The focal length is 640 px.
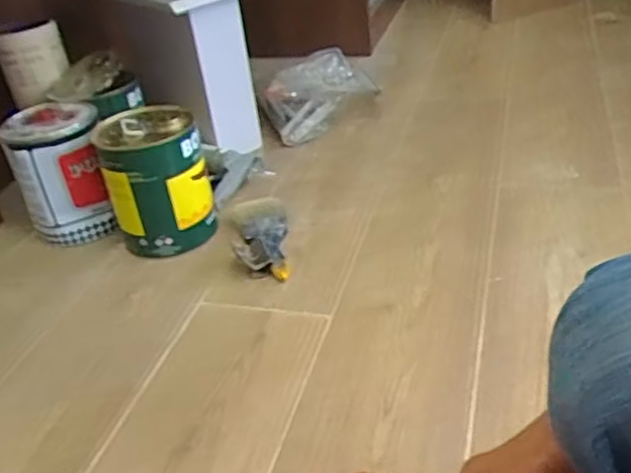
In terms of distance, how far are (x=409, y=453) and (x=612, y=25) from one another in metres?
1.669

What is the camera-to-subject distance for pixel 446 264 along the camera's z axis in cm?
96.1

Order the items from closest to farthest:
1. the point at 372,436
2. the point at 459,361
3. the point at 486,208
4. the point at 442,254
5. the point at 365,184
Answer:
1. the point at 372,436
2. the point at 459,361
3. the point at 442,254
4. the point at 486,208
5. the point at 365,184

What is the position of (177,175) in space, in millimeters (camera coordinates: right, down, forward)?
(-218, -96, 1015)

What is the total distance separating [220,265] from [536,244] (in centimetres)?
49.1

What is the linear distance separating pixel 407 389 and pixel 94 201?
66.2 centimetres

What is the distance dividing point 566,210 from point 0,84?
3.508ft

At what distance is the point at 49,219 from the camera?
3.687ft

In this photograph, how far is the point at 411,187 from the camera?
46.42 inches

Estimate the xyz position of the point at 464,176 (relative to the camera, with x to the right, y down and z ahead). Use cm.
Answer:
(27.2, -11.0, 117.6)

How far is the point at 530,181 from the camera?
1.143 m

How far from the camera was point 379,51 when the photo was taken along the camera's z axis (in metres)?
1.817

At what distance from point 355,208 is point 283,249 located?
164mm

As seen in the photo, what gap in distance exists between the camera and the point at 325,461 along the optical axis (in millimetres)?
700

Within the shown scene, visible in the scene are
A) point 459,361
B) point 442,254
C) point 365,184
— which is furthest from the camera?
point 365,184

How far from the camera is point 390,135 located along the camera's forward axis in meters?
1.413

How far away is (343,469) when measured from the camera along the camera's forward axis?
689 millimetres

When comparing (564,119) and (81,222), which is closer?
(81,222)

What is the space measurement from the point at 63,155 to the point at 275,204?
0.363 meters

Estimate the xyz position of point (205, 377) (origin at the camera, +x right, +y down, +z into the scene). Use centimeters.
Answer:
(-14.1, 18.2, 83.0)

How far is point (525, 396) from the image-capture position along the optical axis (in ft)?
2.393

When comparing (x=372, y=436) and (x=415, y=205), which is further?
(x=415, y=205)

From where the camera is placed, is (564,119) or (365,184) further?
(564,119)
